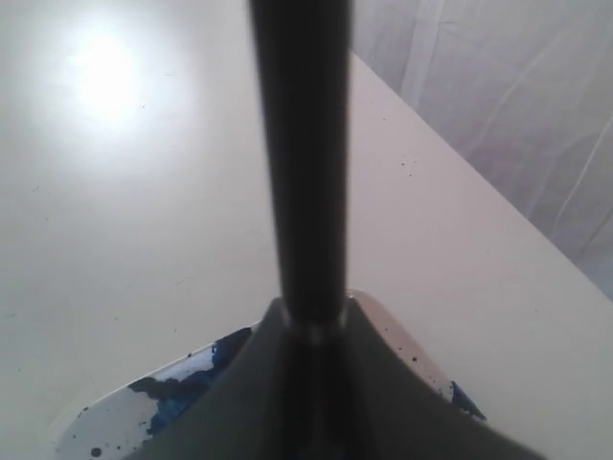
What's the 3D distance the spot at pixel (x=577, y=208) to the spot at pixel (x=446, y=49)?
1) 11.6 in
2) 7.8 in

1

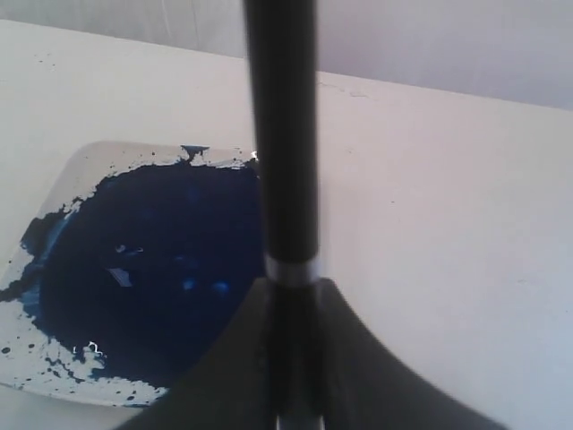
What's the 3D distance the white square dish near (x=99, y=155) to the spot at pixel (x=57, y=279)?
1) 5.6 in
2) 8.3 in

1

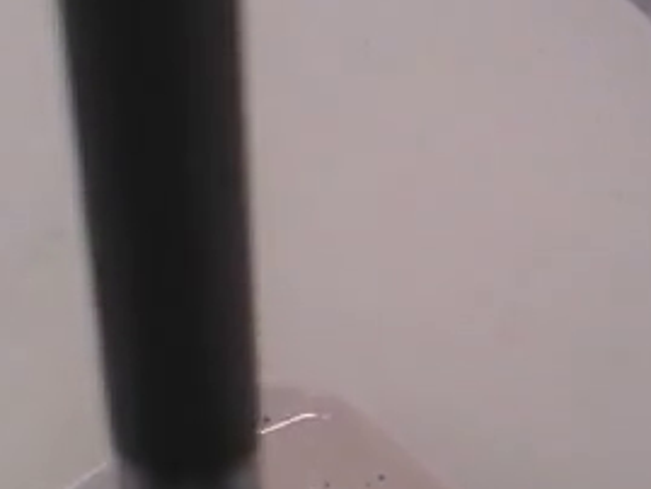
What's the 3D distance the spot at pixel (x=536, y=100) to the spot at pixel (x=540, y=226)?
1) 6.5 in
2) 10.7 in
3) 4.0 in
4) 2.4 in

4

